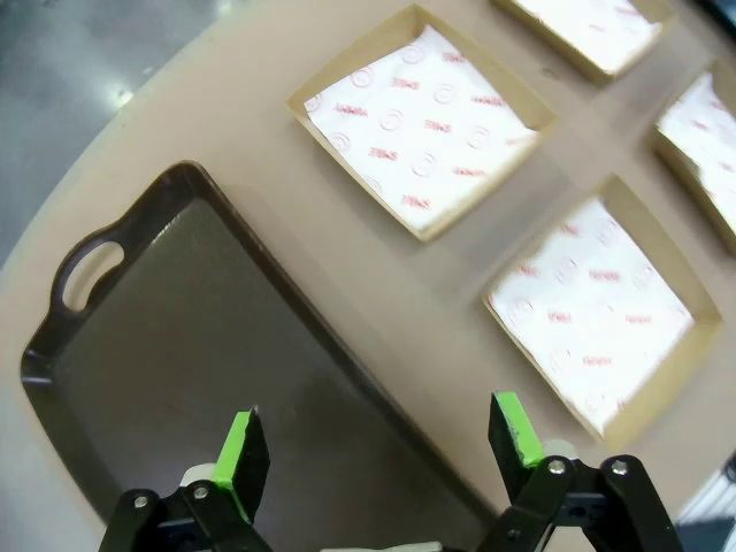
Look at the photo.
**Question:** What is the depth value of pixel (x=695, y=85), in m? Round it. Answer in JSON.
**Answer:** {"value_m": 0.26}

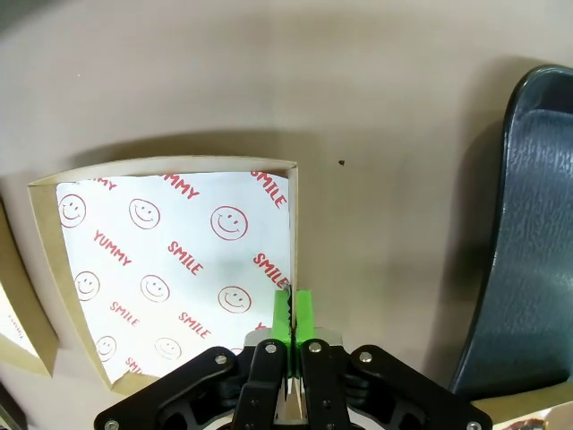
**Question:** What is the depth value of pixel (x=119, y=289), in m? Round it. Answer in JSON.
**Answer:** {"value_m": 0.16}

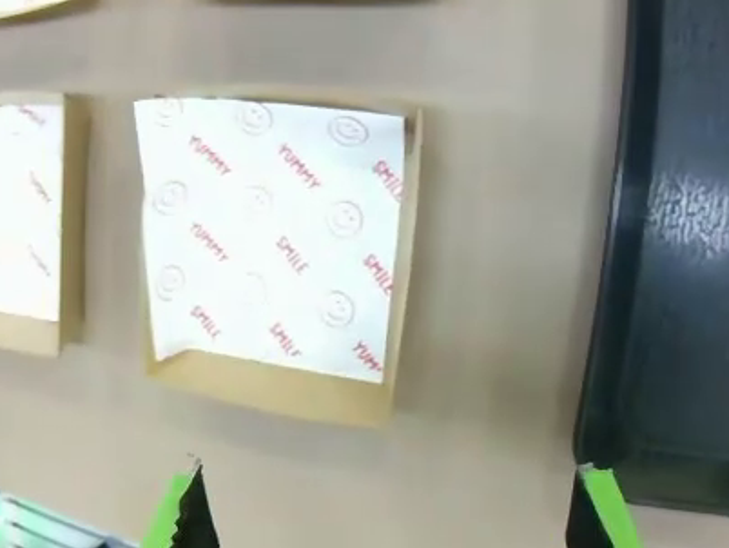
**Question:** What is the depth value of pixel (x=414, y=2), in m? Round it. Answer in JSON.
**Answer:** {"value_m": 0.29}

